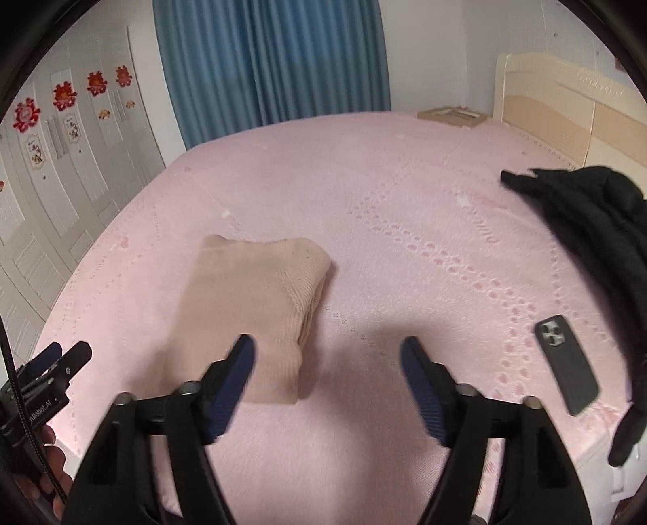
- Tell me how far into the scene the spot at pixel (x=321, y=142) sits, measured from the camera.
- About 867 millimetres from the camera.
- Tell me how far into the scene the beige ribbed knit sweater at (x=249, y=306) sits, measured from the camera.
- About 275 millimetres from the camera.
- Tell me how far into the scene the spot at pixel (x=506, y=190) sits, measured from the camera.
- About 512 millimetres from the camera.
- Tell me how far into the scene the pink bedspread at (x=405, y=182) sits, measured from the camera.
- About 559 millimetres from the camera.
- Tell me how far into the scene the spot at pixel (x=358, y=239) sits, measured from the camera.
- About 424 millimetres from the camera.
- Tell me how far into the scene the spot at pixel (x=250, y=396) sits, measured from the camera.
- About 226 millimetres from the camera.
